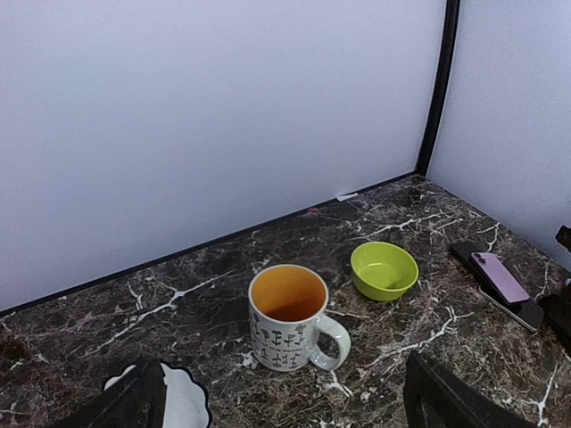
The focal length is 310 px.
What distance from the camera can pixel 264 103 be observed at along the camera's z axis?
517 mm

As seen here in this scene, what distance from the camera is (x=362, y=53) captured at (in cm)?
57.1

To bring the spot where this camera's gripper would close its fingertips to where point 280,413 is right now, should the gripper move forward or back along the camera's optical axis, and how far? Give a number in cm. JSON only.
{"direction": "forward", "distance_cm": 22.3}

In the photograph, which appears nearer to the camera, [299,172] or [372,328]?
[372,328]

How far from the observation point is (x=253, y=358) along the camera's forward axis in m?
0.380

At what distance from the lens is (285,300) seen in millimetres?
379

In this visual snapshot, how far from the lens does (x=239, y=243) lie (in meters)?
0.573

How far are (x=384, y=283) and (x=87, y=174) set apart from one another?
1.661ft

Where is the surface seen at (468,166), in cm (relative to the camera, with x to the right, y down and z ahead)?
(56.0, -14.5, 77.3)

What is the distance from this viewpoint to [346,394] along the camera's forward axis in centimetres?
33.5

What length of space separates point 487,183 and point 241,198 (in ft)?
2.255

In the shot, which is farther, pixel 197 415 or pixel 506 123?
pixel 506 123

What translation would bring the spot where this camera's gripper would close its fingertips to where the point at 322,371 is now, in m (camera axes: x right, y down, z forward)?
(0.056, 0.151, 0.272)

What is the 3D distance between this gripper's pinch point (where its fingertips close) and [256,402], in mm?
292

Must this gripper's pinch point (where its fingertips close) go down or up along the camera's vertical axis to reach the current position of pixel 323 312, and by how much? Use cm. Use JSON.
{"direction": "down", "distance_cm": 4.9}

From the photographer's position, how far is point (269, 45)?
18.19 inches

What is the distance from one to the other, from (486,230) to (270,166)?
0.544 metres

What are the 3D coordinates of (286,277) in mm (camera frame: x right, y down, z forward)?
(10, 75, 366)

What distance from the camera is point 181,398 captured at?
308 mm

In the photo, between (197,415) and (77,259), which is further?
(77,259)

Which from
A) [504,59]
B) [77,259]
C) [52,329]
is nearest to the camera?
[52,329]

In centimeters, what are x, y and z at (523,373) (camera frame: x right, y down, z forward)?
(38.1, 24.5, 32.4)

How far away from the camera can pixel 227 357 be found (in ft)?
1.242

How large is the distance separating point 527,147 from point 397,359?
0.647 meters

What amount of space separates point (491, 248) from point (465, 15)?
0.628 meters

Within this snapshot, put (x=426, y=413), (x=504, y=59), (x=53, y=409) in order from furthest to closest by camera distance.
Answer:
(x=504, y=59) → (x=53, y=409) → (x=426, y=413)

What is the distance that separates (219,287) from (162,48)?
1.246 feet
